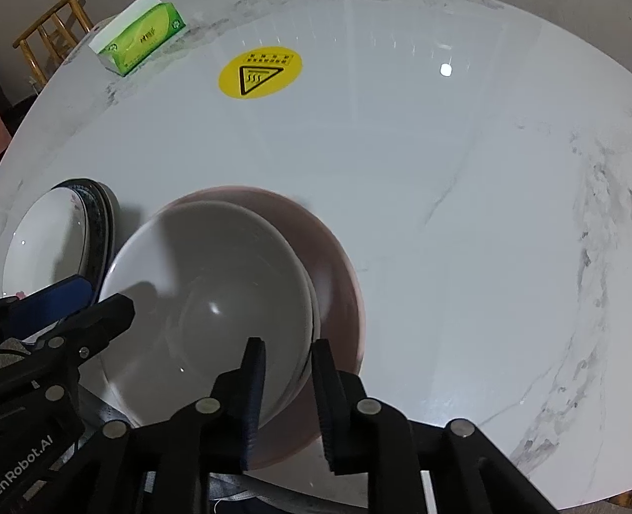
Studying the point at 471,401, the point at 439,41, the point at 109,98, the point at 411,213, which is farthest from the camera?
the point at 109,98

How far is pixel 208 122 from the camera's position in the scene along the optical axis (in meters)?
0.28

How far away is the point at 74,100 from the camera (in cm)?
36.0

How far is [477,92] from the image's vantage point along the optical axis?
0.864 feet

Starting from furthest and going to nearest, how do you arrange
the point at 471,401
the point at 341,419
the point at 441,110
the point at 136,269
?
the point at 441,110, the point at 471,401, the point at 136,269, the point at 341,419

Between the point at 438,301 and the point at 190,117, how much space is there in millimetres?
302

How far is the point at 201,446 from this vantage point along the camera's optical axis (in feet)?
0.20

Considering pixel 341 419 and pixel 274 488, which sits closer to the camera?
pixel 341 419

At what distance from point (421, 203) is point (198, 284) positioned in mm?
176

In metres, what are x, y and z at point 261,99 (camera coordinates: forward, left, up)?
(0.285, 0.053, 0.163)

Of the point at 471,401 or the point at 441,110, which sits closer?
the point at 471,401

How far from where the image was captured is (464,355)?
19.8cm

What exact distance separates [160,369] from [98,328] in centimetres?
6.0

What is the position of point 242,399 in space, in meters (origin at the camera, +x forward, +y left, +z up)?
(0.079, 0.020, -0.041)

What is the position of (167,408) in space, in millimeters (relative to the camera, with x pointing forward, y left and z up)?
(138, 79, -83)

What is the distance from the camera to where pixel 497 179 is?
0.765ft

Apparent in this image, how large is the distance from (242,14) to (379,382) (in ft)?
1.65

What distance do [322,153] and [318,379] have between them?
0.683 feet

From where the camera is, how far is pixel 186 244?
155 millimetres

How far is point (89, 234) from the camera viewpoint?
0.22 m

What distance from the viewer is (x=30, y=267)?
0.25 m

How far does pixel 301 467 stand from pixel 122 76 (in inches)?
21.62

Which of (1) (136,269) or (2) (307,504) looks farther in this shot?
(2) (307,504)
